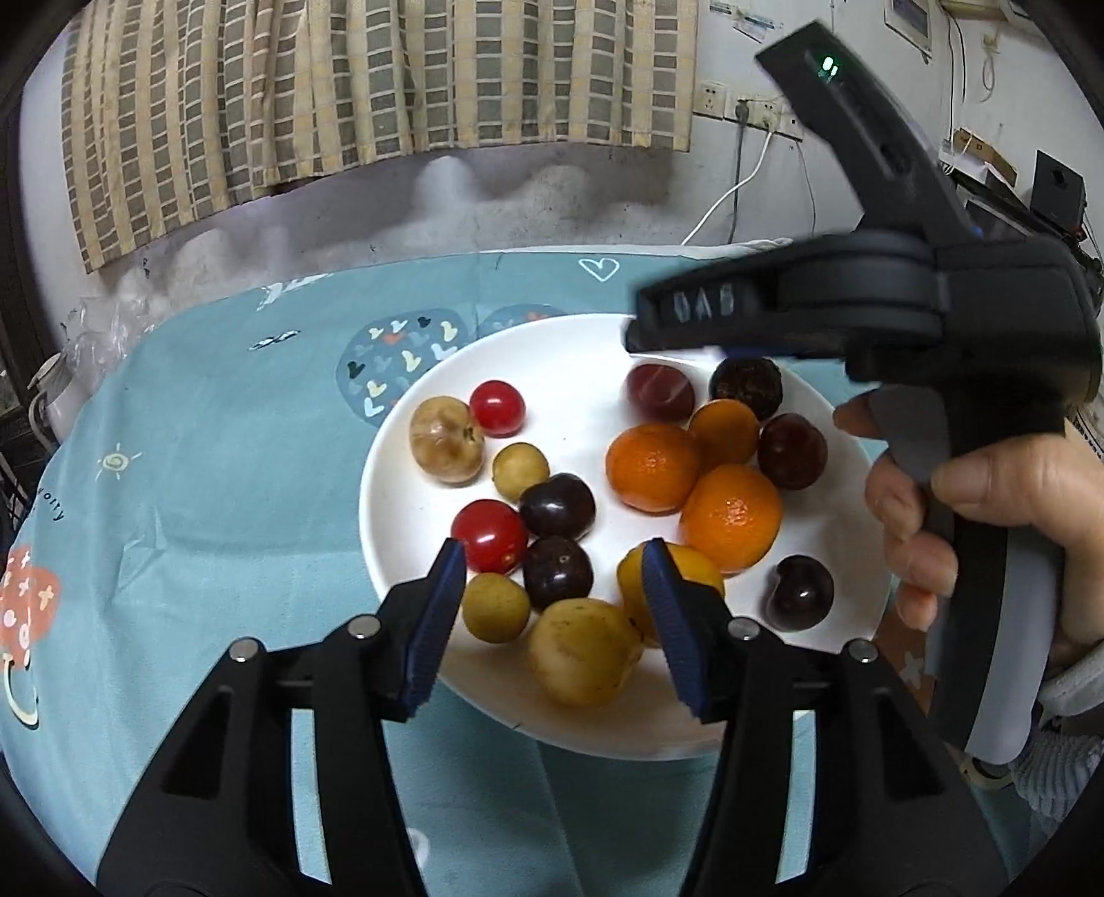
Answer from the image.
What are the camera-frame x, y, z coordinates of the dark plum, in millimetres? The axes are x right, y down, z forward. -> (2, 49, 149)
